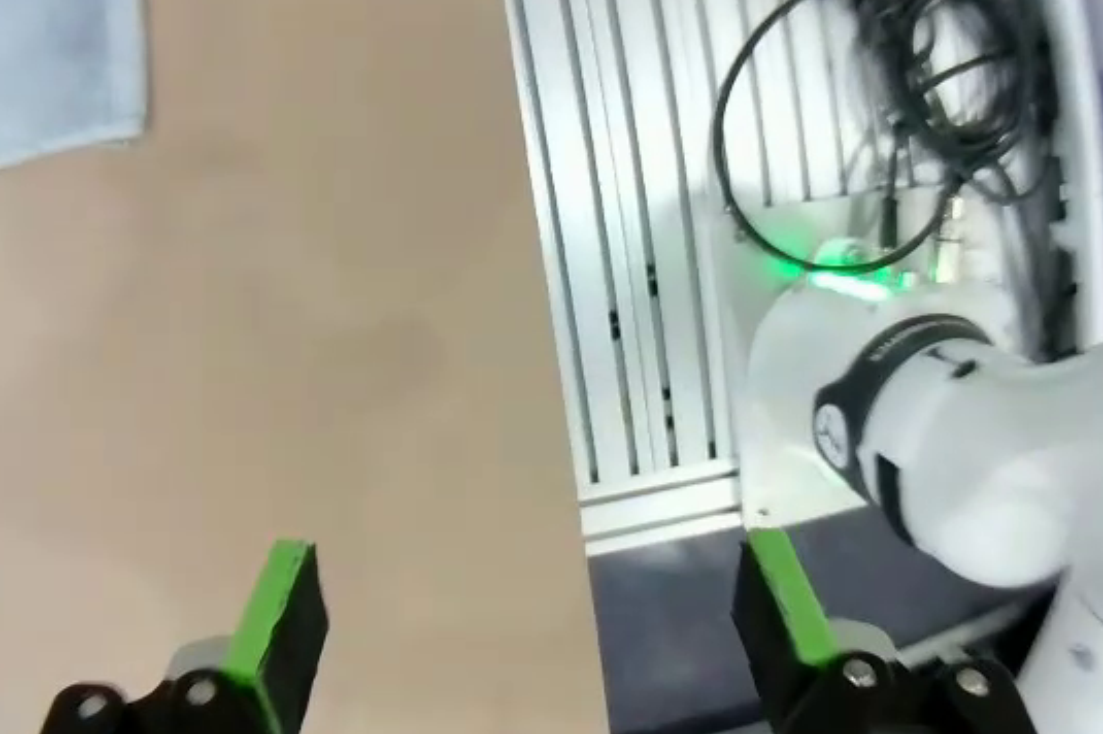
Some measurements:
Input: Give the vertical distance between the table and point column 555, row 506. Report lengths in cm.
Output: It's 0.0 centimeters up.
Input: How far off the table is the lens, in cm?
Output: It's 34.7 centimeters up.
